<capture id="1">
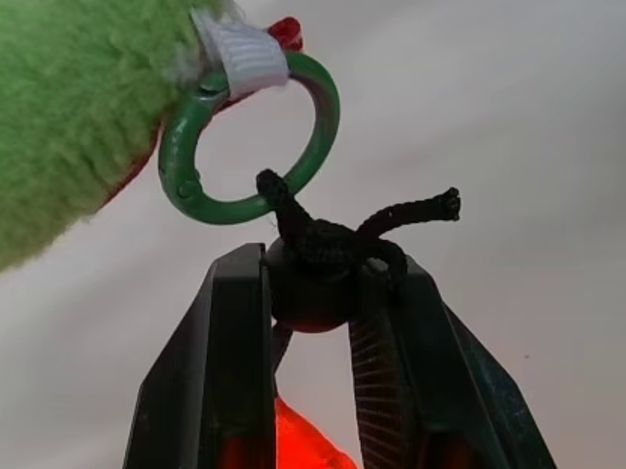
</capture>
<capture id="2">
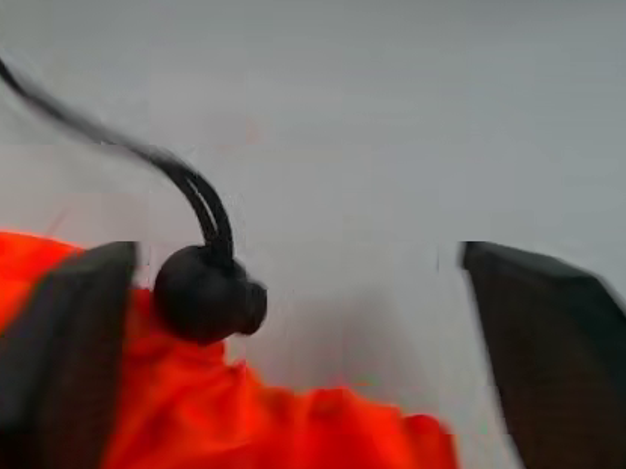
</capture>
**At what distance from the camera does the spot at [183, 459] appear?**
~8.9 cm.

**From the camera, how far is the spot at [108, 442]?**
~8.5 cm.

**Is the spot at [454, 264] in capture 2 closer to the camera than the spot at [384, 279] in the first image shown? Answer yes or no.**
No.

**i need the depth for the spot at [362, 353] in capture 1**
~8.8 cm.

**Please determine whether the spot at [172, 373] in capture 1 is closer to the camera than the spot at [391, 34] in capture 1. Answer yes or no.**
Yes.

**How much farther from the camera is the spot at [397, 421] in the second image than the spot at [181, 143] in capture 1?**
2.0 cm.

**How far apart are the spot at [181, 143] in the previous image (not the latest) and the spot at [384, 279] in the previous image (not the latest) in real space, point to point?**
~3.2 cm.

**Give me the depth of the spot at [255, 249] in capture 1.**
~9.1 cm.

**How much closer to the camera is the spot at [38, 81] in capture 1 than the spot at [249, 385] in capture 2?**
4.2 cm.

